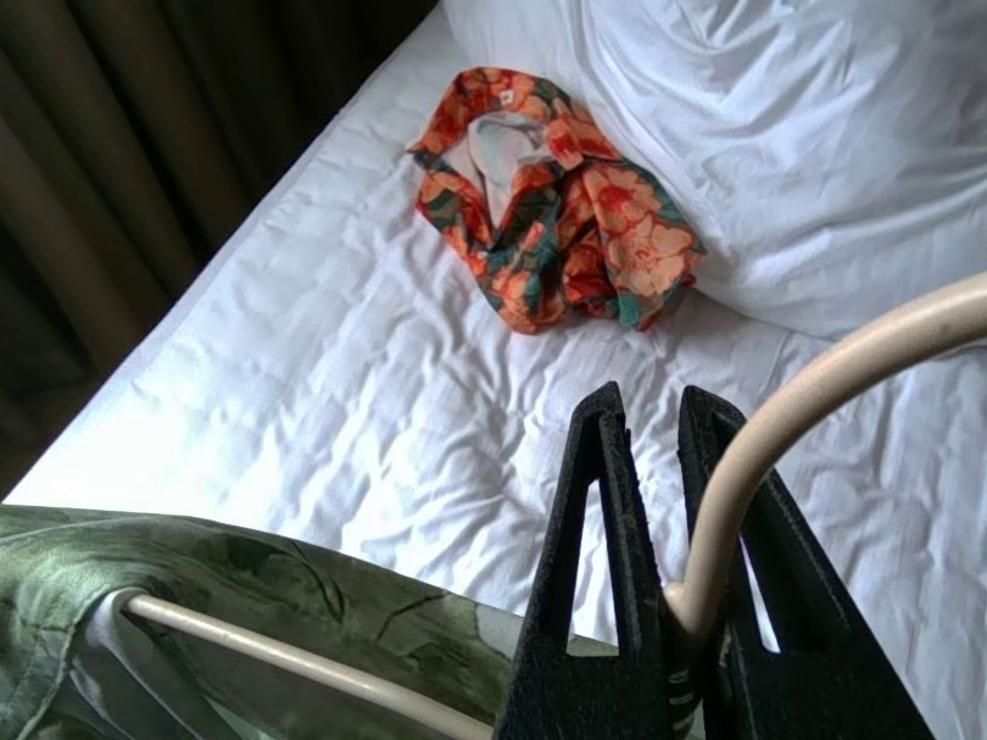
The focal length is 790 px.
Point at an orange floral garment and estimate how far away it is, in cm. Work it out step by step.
Location: (557, 201)
Edges: (475, 280), (612, 144)
Apparent size = sqrt((612 - 475)**2 + (280 - 144)**2) = 193 px
True size ~ 22.8 cm
Distance = focal length * true size / apparent size = 790 * 22.8 / 193 = 93.3 cm
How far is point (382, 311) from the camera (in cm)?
92.8
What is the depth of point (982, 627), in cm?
74.4
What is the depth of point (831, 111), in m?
0.785
